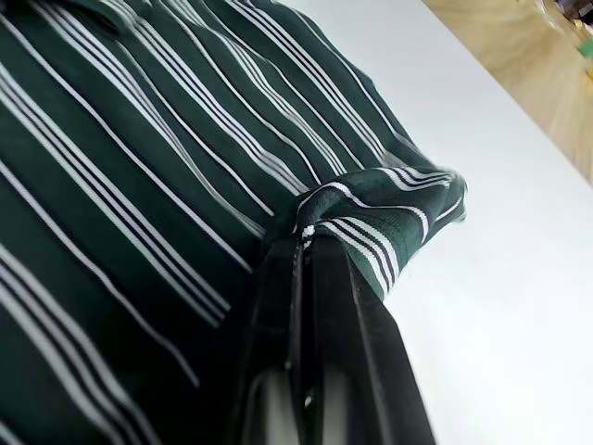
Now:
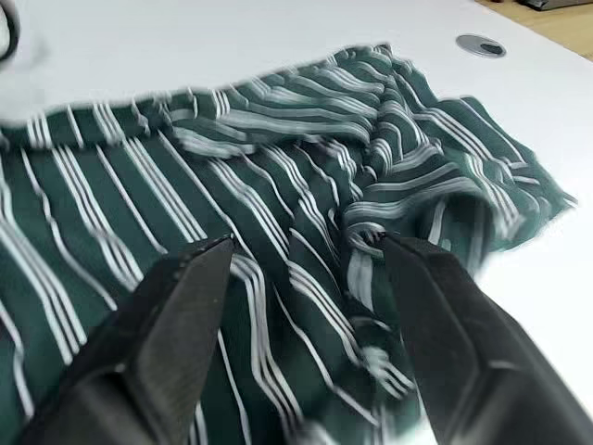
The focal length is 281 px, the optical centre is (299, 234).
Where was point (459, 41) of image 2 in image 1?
out of view
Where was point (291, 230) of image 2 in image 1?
moved
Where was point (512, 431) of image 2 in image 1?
on the gripper
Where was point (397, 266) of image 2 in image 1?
on the gripper
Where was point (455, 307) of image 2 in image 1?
on the gripper
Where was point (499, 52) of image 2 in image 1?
out of view
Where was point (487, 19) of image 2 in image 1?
out of view
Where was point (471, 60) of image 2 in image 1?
out of view
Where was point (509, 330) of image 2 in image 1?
on the gripper
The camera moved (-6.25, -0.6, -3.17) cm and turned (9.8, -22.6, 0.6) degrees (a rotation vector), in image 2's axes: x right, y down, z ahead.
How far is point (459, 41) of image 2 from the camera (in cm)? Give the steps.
Match in image 1: out of view, so can't triangulate
Estimated depth ~ 33.8 cm
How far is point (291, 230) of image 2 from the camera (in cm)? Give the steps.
Match in image 1: it moved, so can't triangulate
Estimated depth ~ 15.1 cm
